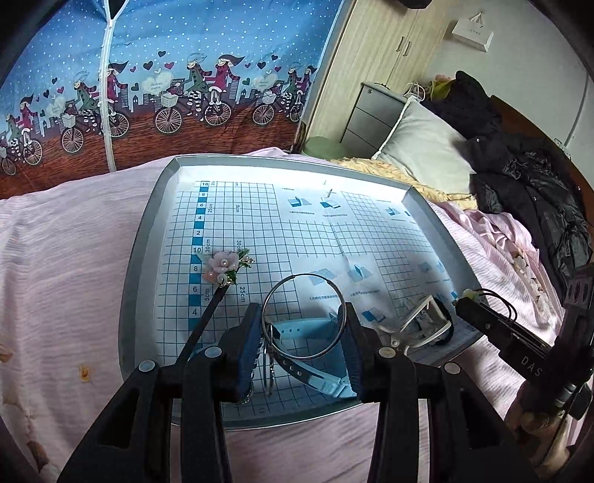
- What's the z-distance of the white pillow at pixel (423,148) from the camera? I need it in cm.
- Roughly 56.8 centimetres.
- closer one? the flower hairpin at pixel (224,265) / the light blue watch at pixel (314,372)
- The light blue watch.
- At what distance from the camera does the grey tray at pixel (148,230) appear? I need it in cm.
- Roughly 16.3 centimetres.
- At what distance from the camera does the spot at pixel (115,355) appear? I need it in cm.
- Roughly 10.9 centimetres.
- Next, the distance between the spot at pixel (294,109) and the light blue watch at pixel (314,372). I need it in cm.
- Roughly 96.9 centimetres.
